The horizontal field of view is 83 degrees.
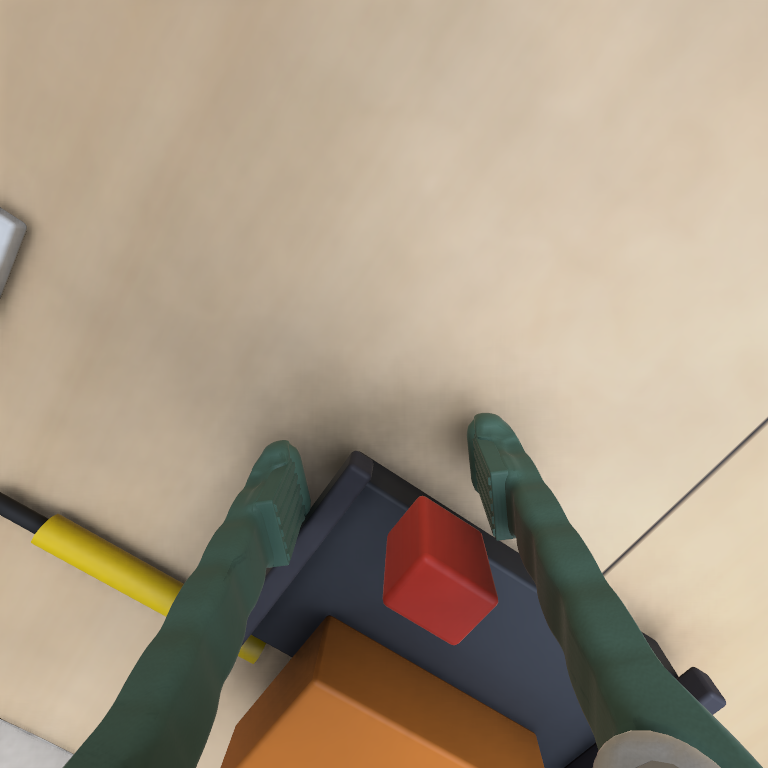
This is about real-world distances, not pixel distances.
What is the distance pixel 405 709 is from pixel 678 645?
14.5cm

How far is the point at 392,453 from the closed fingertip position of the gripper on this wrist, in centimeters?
2.1

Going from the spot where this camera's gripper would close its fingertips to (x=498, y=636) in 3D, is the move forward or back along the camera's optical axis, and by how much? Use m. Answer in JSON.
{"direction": "forward", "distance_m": 0.020}

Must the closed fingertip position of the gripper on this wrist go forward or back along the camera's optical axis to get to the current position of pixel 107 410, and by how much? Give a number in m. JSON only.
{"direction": "forward", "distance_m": 0.022}

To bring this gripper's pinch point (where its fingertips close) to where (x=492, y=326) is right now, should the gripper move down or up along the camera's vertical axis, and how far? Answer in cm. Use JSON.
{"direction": "up", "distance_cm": 5.6}

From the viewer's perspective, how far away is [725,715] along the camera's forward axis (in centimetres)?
22.9

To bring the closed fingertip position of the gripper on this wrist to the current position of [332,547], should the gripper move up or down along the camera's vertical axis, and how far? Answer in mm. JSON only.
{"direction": "down", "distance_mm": 37}

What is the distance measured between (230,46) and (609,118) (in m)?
0.14

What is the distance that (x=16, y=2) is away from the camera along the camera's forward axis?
0.494ft

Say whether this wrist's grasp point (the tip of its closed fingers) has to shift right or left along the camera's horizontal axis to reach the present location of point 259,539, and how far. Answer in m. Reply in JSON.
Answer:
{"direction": "left", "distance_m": 0.040}

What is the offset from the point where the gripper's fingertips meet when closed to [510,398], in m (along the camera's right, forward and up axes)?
(0.053, 0.010, 0.027)

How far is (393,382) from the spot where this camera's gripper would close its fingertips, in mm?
35

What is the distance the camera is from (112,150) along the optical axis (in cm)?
16.3

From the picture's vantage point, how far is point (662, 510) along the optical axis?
0.20m

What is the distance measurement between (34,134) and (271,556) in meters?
0.18

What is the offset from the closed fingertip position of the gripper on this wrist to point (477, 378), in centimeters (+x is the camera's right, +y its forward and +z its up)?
(3.8, 0.8, 3.5)

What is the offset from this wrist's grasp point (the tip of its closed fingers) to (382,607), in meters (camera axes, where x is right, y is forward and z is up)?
(-0.002, 0.019, -0.066)

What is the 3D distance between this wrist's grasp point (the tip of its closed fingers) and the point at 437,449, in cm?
3.0

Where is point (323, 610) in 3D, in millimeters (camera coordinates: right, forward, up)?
(-27, 195, -102)

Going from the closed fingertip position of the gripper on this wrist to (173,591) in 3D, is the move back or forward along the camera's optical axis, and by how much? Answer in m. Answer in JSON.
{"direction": "forward", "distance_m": 0.038}
